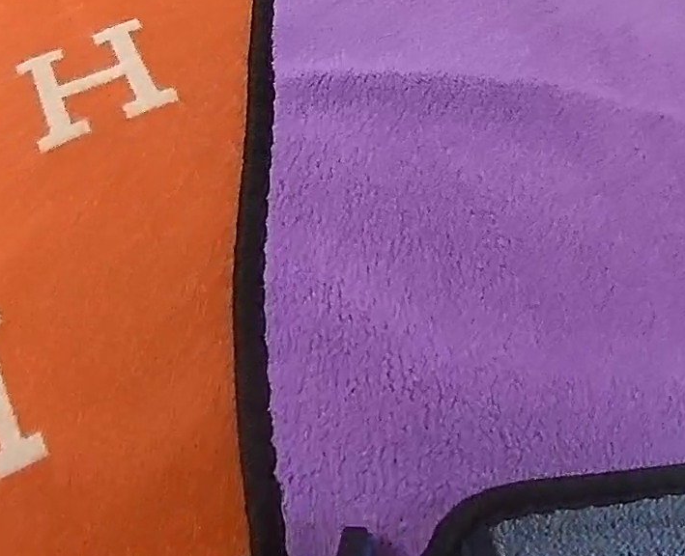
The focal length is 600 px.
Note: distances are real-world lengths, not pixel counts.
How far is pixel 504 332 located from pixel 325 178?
62 millimetres

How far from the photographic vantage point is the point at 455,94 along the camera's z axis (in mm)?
176

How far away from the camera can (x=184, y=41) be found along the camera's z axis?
0.183m

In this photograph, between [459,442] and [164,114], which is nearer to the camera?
[459,442]

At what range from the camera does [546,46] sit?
0.193 m

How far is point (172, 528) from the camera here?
0.123 metres

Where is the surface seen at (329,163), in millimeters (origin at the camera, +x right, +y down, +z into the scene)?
(-4, -31, 161)

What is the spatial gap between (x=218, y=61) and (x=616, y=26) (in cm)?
15.2

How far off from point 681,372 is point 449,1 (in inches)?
5.80

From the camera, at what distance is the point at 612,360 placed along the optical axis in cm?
14.6

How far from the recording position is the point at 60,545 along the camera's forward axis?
0.118 meters

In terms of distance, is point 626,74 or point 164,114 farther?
point 626,74

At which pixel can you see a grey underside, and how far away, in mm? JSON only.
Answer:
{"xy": [680, 534], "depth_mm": 118}

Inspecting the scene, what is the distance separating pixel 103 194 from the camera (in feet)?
0.515

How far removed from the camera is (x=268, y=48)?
0.587 ft

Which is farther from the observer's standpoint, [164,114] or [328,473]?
[164,114]

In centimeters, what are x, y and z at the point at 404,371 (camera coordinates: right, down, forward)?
(1.4, 2.2, 13.8)

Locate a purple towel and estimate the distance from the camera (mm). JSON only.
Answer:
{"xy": [533, 207], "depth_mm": 163}

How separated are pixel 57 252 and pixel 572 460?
144 mm
